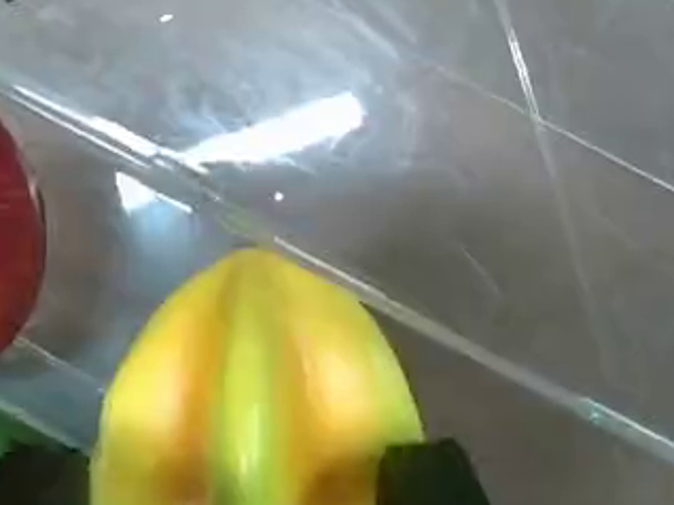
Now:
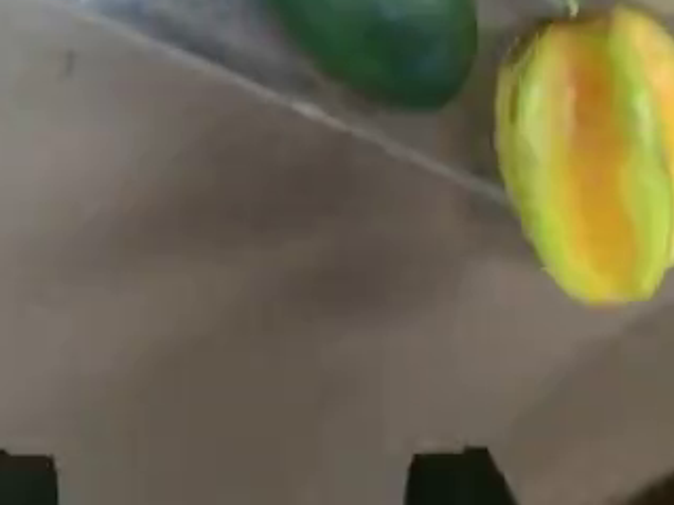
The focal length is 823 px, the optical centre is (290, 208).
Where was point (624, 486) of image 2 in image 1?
out of view
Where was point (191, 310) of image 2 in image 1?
out of view
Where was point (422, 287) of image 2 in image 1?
out of view
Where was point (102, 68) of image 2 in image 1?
out of view
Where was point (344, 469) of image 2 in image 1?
out of view
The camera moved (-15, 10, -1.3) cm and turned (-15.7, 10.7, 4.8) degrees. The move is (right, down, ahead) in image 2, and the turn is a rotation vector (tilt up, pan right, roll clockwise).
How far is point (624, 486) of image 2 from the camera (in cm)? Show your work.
In image 1: out of view, so can't triangulate
Depth by eye ≈ 41.5 cm
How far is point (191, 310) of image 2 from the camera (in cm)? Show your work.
In image 1: out of view, so can't triangulate
Depth by eye ≈ 35.2 cm
